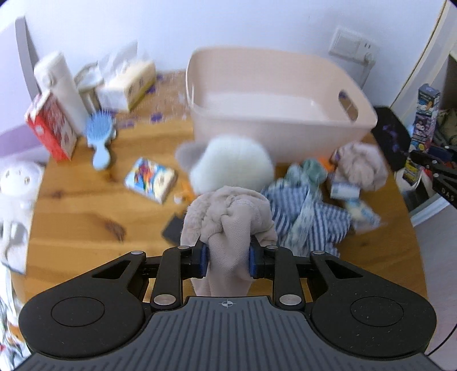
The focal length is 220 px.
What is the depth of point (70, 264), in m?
0.230
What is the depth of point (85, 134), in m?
0.310
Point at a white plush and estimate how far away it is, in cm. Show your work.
Position in the image: (237, 161)
Endpoints: (194, 165), (271, 162)
Size in the image = √((271 − 194)² + (165 − 162)²) = 77 px
True size ≈ 9.1 cm
Distance from the camera = focal length × true size / size in the image = 220 × 9.1 / 77 = 26.0 cm
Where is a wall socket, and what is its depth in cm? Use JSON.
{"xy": [348, 43], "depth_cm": 40.5}
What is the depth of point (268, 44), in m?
0.463
